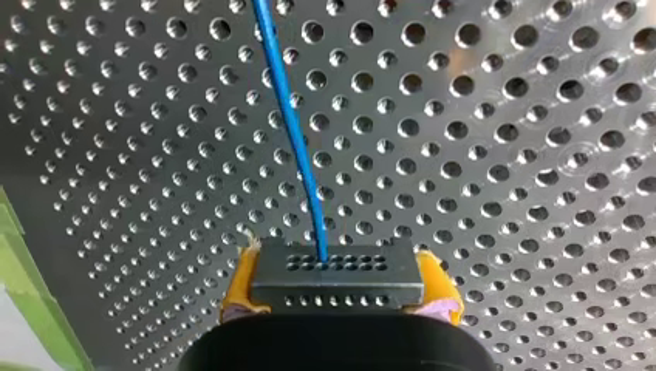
Range to the point at (231, 189), in centimetres? Reply in plain English.
Answer:
The distance from the camera to the point at (231, 189) comes out to 24.9 centimetres.
I want to know how far the black connector seen at (338, 277) is from the camera. Measure in centimetres. Reply in plain English.
Answer:
The camera sees the black connector seen at (338, 277) at a depth of 10.7 centimetres.
Does the point at (133, 180) or the point at (304, 39) sit farther from the camera? Reply in plain English.
Answer:
Given the point at (133, 180) and the point at (304, 39), the farther one from the lens is the point at (133, 180).
